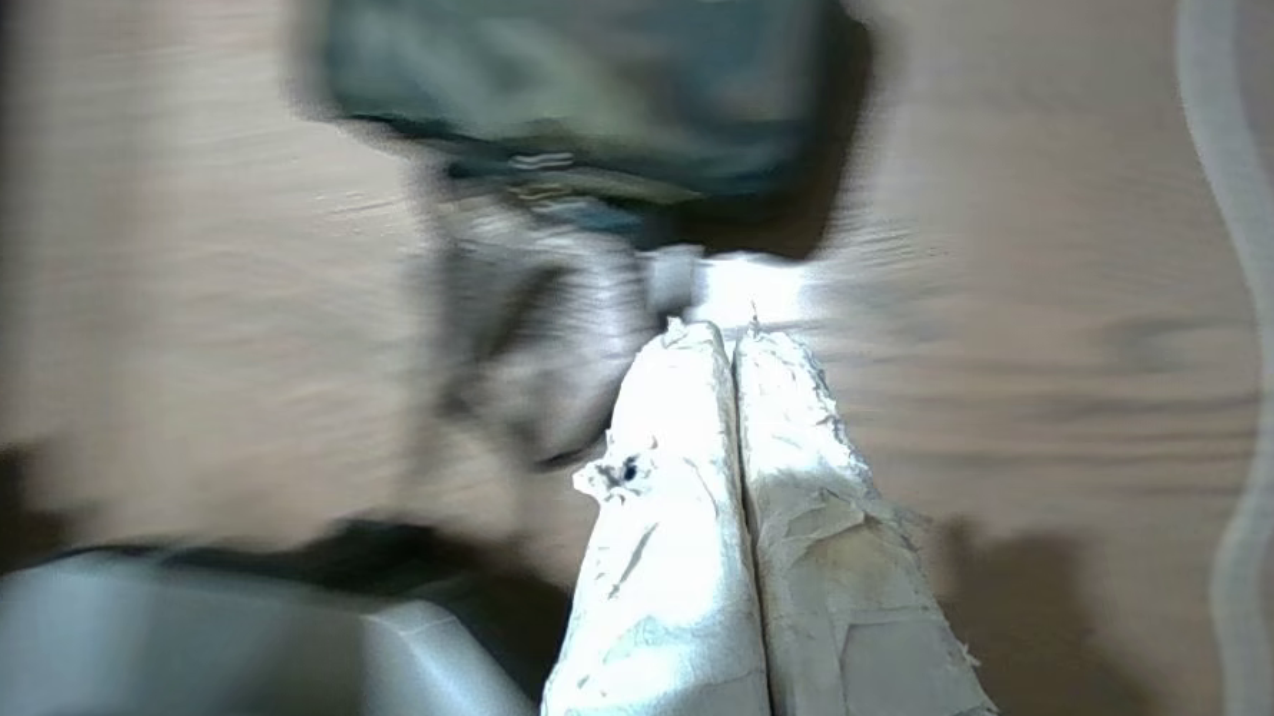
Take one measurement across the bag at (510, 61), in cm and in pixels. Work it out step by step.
True size ≈ 30.3 cm
Opposite edges: (319, 61), (825, 61)
Size in the image = 825 − 319 = 506 px
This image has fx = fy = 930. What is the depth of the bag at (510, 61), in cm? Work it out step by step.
Depth = focal length × true size / size in the image = 930 × 30.3 / 506 = 55.7 cm
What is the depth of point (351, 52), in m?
0.56
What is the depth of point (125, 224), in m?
0.80
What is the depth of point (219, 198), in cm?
77.8
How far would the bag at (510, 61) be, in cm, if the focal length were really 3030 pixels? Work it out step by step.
Depth = focal length × true size / size in the image = 3030 × 30.3 / 506 = 181.4 cm
